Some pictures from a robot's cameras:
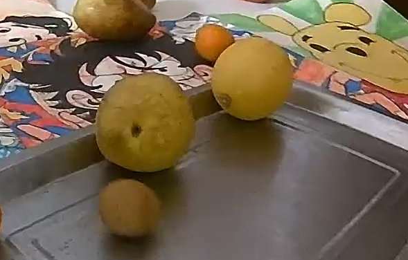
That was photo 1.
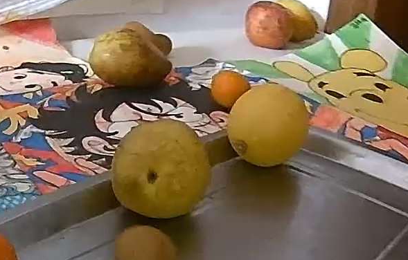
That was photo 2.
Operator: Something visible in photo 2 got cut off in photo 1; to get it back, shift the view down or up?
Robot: Up
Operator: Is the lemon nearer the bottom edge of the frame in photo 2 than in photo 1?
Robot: Yes
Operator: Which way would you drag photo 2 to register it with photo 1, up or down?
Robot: Up
